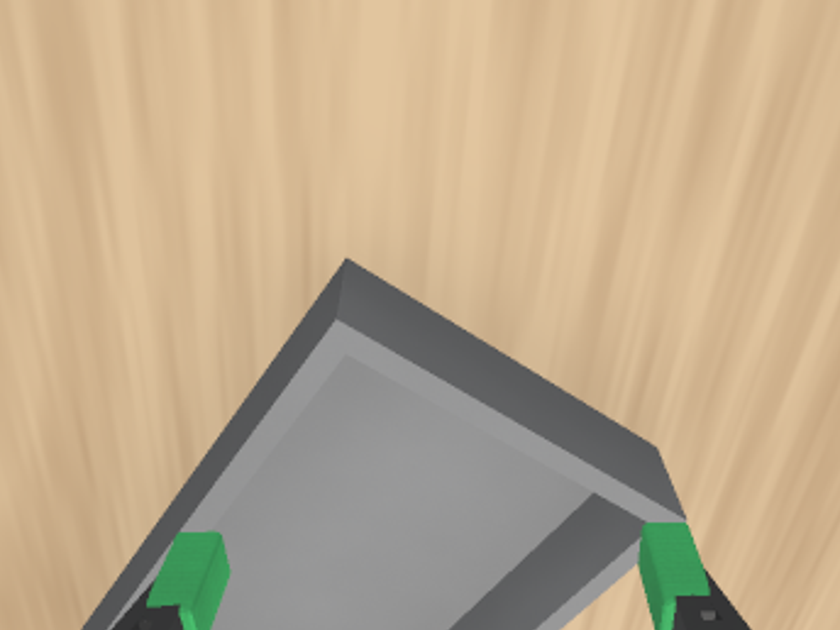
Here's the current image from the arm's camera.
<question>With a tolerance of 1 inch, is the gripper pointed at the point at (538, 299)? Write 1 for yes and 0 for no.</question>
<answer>0</answer>
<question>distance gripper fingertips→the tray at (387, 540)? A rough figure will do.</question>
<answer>3 inches</answer>
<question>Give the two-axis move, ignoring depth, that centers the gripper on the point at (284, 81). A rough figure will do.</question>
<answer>left: 1 inch, then up: 3 inches</answer>
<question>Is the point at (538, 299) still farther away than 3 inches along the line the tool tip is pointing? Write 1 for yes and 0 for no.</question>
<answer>0</answer>
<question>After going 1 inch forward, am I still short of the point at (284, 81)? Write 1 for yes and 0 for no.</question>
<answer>1</answer>
